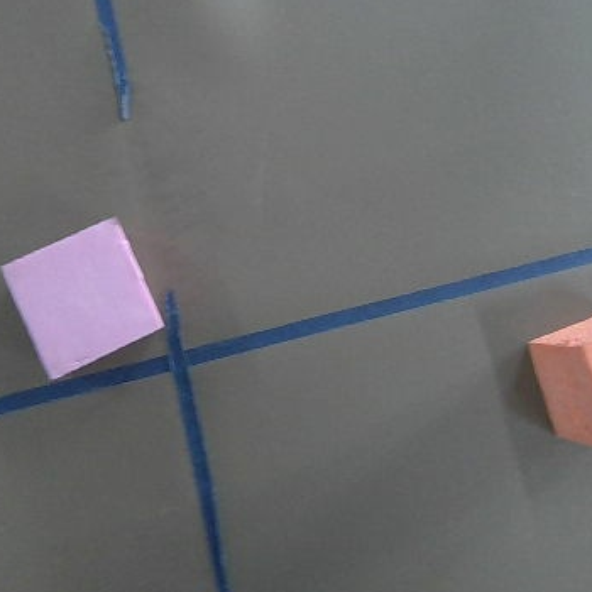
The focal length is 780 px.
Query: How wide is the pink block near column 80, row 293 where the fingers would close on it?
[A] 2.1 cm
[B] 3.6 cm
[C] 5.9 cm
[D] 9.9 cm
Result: [C] 5.9 cm
